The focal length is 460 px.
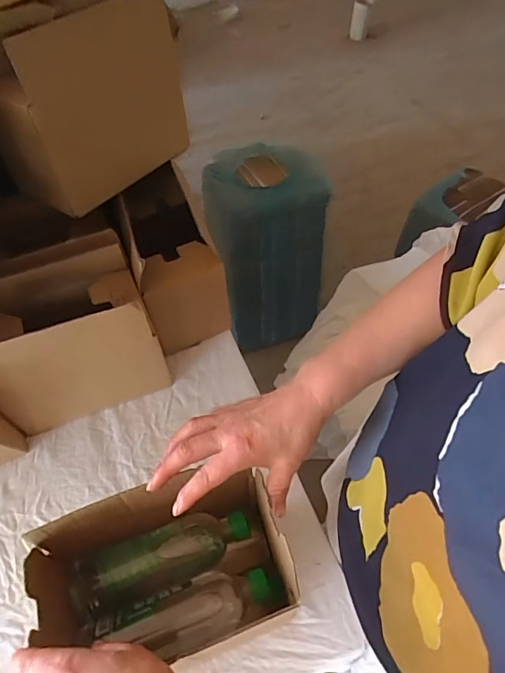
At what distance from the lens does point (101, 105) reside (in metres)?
0.686

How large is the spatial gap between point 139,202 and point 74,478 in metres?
0.440

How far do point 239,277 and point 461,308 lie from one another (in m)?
1.018

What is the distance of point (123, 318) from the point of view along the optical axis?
581 millimetres

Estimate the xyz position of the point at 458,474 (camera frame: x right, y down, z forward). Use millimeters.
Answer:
(116, 78, 258)

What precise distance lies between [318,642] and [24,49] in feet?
2.572

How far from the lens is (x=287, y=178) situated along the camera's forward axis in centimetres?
128.3

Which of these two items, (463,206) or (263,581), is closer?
(263,581)

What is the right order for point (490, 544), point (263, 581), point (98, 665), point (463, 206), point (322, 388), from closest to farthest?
point (490, 544) < point (98, 665) < point (322, 388) < point (263, 581) < point (463, 206)

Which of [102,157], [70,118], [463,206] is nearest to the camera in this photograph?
[70,118]

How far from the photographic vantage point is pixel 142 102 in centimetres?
71.6

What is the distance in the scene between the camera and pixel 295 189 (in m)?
1.213

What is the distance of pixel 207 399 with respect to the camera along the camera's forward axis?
2.435 ft

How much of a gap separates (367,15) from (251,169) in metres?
1.538

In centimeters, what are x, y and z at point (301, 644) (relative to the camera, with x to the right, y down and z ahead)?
(5.8, 36.5, 54.1)

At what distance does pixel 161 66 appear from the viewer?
67.7cm

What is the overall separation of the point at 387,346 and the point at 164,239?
49.6 centimetres

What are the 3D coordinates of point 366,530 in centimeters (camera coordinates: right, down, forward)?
(9.0, 15.3, 36.1)

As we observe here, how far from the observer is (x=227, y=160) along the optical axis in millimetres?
1295

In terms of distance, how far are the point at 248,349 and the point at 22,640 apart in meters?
1.077

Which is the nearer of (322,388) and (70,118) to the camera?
(322,388)

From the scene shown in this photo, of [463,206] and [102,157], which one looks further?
[463,206]

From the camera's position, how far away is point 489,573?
0.764 feet
